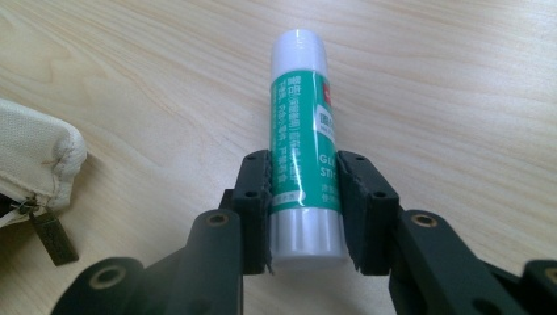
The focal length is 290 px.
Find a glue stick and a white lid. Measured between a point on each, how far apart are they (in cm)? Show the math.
Glue stick: at (308, 247), depth: about 7.9 cm
White lid: at (298, 49), depth: about 13.1 cm
Gap across the image: about 7.5 cm
Depth gap = 13.1 - 7.9 = 5.2 cm
Total distance = sqrt(gap across the image^2 + depth gap^2) = sqrt(7.5^2 + 5.2^2) = 9.1 cm
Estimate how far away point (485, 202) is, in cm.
12.2
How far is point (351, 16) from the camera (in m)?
0.191
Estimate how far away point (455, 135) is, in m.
0.139
